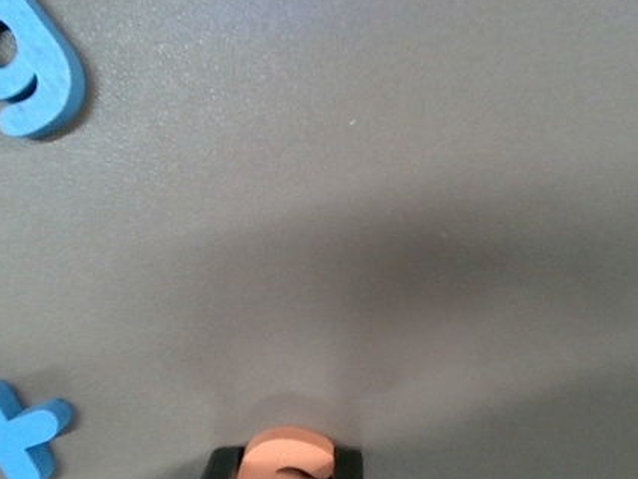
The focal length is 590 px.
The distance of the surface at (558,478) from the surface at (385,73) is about 114 millimeters.
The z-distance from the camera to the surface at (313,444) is 143 millimeters.
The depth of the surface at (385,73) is 141 millimeters.
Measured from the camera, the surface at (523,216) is 144 millimeters away.
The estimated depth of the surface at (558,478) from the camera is 152 millimeters.
